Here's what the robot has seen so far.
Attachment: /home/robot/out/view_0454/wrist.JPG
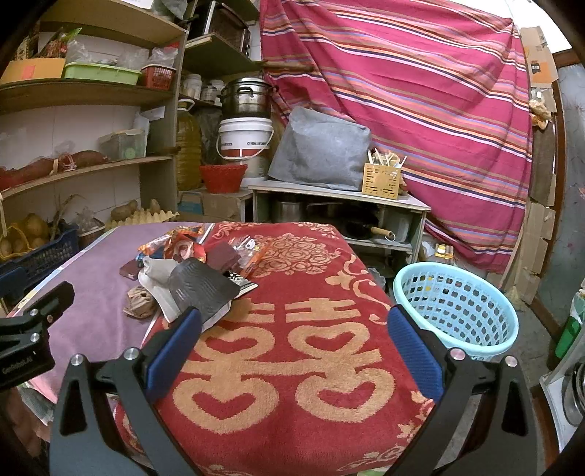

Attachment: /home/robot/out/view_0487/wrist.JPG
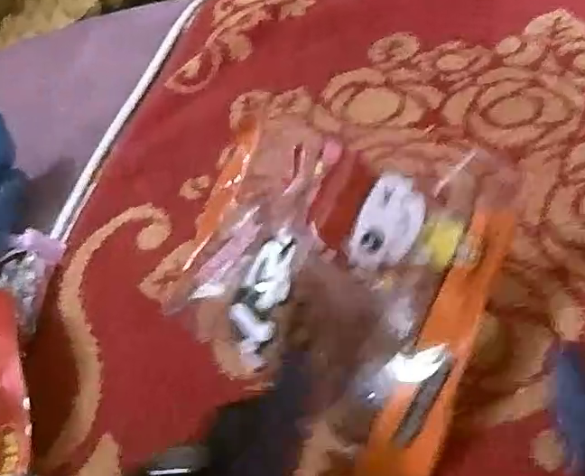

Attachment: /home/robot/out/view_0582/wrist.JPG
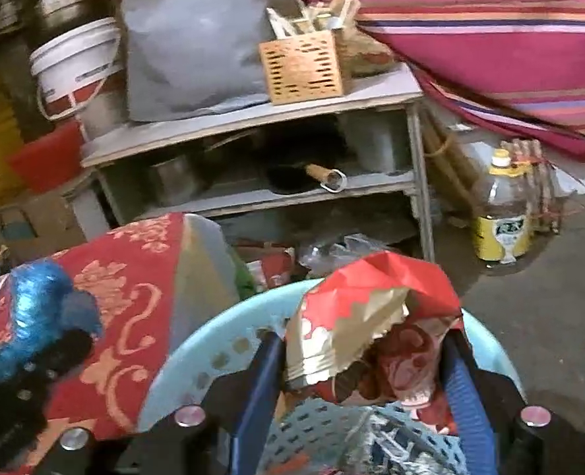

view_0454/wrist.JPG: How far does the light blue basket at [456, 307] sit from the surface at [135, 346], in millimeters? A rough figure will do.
573 mm
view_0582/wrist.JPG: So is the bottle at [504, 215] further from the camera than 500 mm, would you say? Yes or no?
Yes
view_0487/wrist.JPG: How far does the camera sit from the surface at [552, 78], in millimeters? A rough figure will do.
192 mm
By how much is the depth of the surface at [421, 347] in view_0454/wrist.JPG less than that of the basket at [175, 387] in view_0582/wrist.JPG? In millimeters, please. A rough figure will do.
209 mm
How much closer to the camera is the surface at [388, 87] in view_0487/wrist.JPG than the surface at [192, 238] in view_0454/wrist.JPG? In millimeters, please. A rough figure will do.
149 mm
